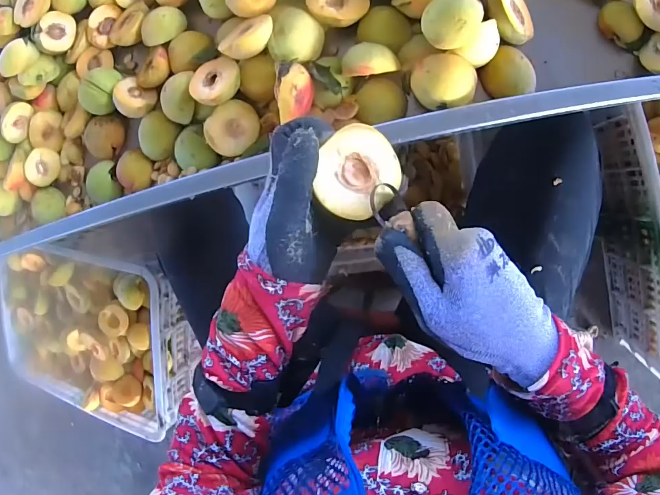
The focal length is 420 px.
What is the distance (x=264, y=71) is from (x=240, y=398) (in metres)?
0.32

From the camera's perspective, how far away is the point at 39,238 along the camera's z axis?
0.48 m

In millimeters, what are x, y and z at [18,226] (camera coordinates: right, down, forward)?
(-492, -29, 529)

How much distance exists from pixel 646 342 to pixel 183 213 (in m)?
0.78

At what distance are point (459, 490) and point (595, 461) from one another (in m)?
0.13

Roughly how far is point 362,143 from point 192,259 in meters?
0.30

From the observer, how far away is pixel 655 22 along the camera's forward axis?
29.3 centimetres

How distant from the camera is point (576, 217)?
40.0 centimetres

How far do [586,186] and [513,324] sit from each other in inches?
10.02

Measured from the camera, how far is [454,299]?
249 millimetres

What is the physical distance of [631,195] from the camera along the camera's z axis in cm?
54.4

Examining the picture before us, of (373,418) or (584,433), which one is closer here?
(584,433)

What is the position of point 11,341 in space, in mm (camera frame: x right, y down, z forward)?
(-810, 248, 825)

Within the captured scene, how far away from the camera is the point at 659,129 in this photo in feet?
1.55

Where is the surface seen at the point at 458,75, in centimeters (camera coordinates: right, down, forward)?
(11.9, -15.7, 35.0)

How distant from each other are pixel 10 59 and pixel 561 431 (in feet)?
2.42

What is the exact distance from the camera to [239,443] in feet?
1.06

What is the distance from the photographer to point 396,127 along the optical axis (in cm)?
36.3

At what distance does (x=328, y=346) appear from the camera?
18.96 inches
